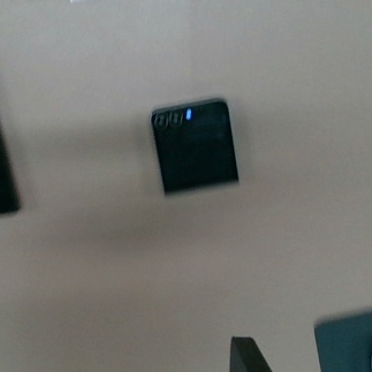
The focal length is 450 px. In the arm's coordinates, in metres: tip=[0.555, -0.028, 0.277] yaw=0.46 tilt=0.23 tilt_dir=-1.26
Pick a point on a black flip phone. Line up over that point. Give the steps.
Black flip phone: at (196, 145)
Spot straight below the gripper: (125, 154)
Gap right in the image ≈ 0.065 m
Gap up in the image ≈ 0.010 m
Image right, in the arm's axes = (cos(yaw), sin(yaw)) = (cos(0.46), sin(0.46)) = (0.896, 0.444)
Image up, in the arm's axes = (-sin(yaw), cos(yaw)) = (-0.444, 0.896)
Move = gap right · image right + gap up · image up = 0.065 · (0.896, 0.444) + 0.010 · (-0.444, 0.896) = (0.054, 0.038) m
New position = tip + move = (0.555, -0.028) + (0.054, 0.038) = (0.609, 0.010) m
Length of the move = √(0.054² + 0.038²) = 0.066 m
Lined up before moving (within 0.02 m)? 0.066 ≥ 0.02, so no
